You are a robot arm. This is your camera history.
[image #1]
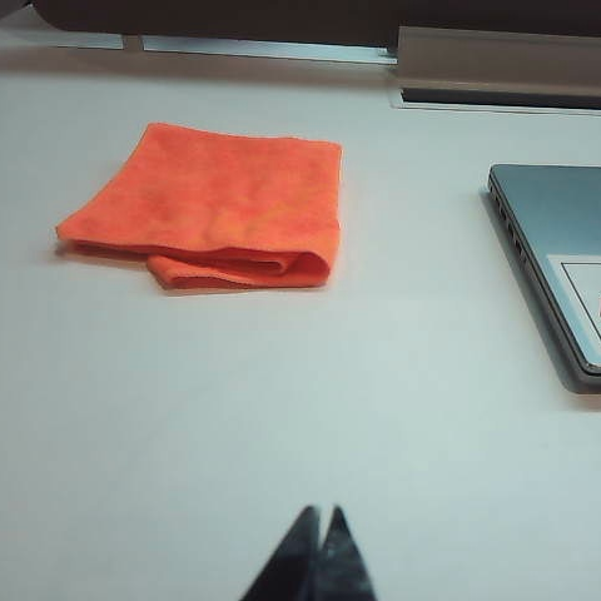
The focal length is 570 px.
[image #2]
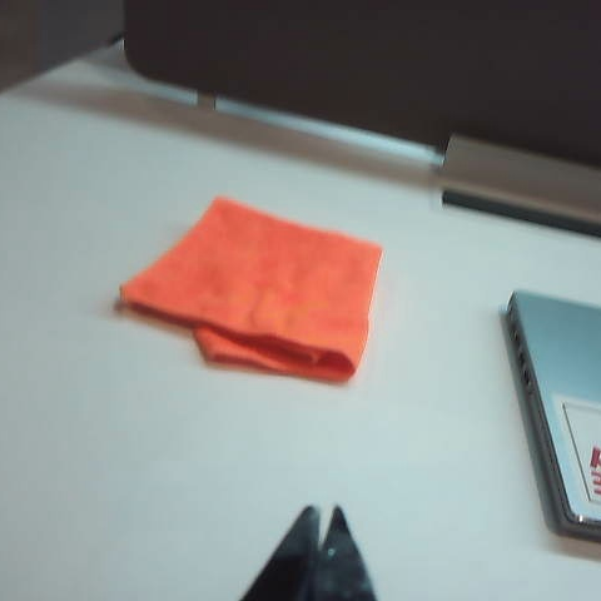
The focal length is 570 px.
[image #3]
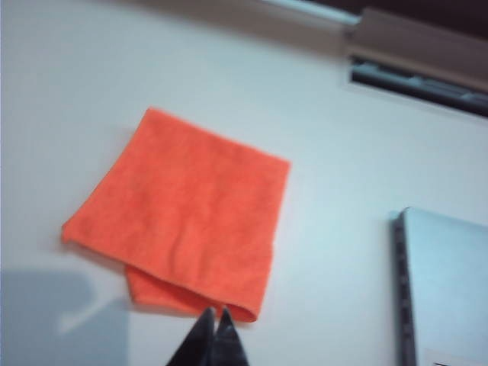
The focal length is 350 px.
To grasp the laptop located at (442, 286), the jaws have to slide right.
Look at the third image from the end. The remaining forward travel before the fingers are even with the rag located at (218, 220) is 28.2 cm.
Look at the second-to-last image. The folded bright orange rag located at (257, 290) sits 34.0 cm from the gripper's fingertips.
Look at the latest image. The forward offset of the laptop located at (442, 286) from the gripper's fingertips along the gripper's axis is 16.0 cm.
